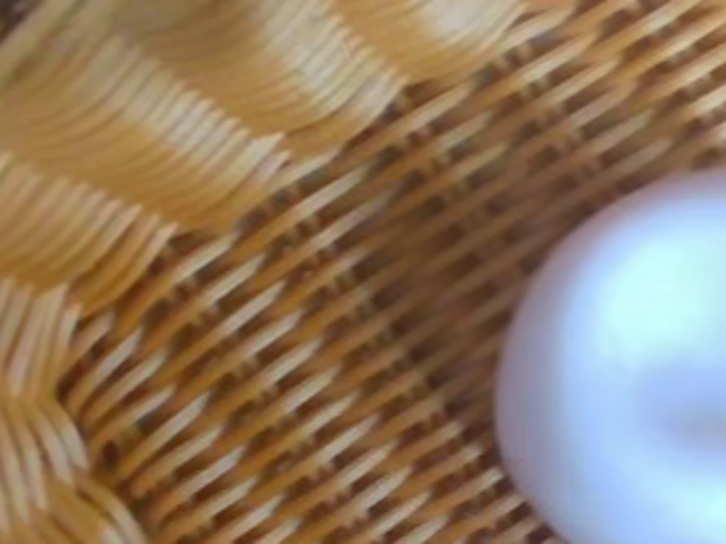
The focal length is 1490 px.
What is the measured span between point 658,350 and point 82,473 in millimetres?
96

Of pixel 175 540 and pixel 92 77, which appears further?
pixel 175 540

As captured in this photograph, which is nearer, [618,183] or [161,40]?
[161,40]

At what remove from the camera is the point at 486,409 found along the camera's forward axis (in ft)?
0.831

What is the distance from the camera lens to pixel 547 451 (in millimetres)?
222

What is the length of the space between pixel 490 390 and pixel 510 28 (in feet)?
0.198

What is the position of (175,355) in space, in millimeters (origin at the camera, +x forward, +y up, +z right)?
(254, -14, -31)

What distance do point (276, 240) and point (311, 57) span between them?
0.042 m

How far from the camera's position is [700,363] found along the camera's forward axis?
0.703ft

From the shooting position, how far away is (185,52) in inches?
7.91

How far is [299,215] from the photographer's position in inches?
9.71

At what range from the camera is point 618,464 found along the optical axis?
0.215 metres

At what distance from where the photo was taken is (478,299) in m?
0.251

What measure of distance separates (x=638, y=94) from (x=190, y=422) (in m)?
0.093

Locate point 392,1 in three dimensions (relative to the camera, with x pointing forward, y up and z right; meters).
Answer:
(0.212, 0.038, 0.004)

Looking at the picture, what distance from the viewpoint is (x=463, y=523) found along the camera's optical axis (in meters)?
0.256

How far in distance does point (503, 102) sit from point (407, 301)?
3.7 centimetres

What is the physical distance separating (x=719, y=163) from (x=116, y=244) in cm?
9.9

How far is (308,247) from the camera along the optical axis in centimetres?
24.7

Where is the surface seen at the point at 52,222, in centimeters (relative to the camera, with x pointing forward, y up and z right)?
(22.2, 0.7, -4.4)
